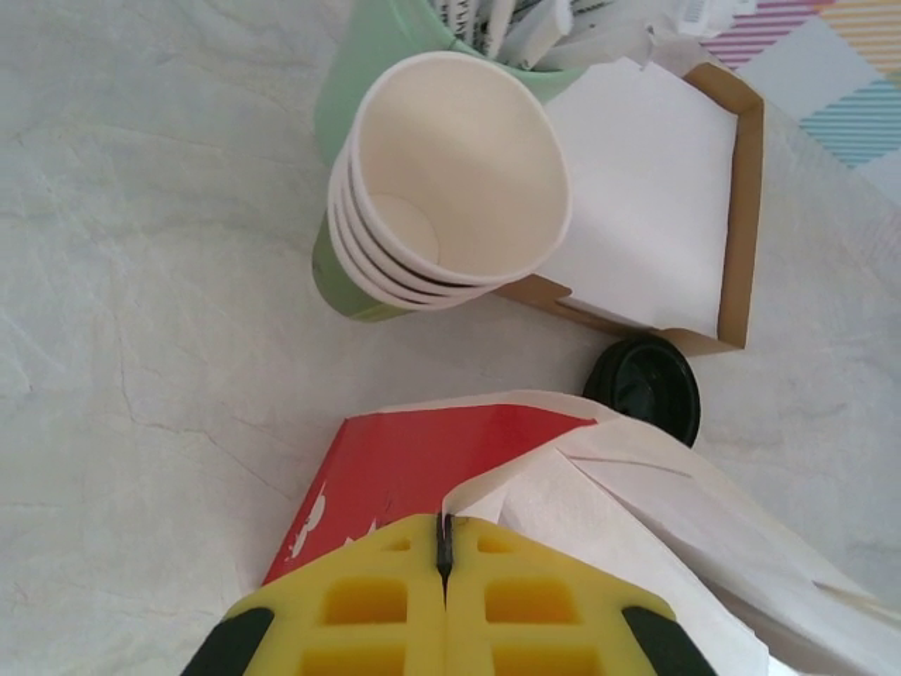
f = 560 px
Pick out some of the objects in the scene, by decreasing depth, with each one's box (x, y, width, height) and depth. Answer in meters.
1. cardboard box: [496, 63, 268, 292], 0.430 m
2. black plastic lid: [583, 335, 118, 111], 0.395 m
3. green plastic container: [311, 218, 97, 105], 0.280 m
4. white paper cup: [348, 52, 224, 234], 0.260 m
5. green plastic container: [314, 0, 270, 166], 0.234 m
6. white paper cup: [332, 151, 162, 149], 0.203 m

